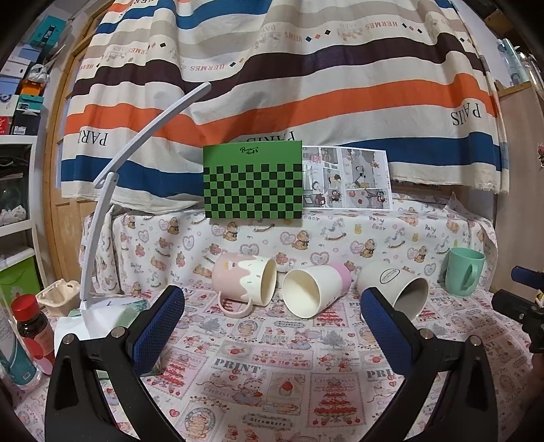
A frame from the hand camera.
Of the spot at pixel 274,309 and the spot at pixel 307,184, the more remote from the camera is the spot at pixel 307,184.
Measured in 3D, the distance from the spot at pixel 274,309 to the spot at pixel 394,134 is 0.48 meters.
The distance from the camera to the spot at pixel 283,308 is 0.33 meters.
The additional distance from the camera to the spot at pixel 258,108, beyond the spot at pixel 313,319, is 0.10 meters.
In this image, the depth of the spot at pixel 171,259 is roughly 0.42 meters.
